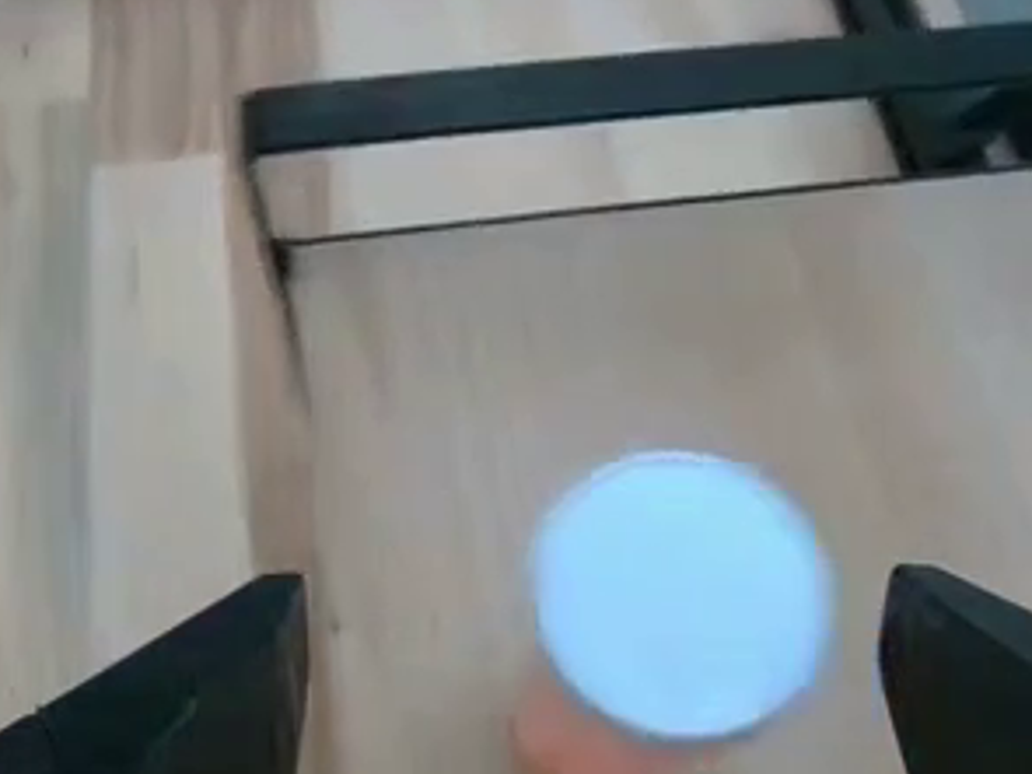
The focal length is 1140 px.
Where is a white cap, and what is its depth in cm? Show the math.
Pixel: (673, 604)
Edges: (533, 598), (834, 598)
Span in the image = 834 - 533 = 301 px
True span ≈ 2.6 cm
Depth = focal length · true span / span in the image = 1140 · 2.6 / 301 = 9.8 cm
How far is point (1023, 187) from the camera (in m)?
0.20
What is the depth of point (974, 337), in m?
0.18
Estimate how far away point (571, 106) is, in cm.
15.8
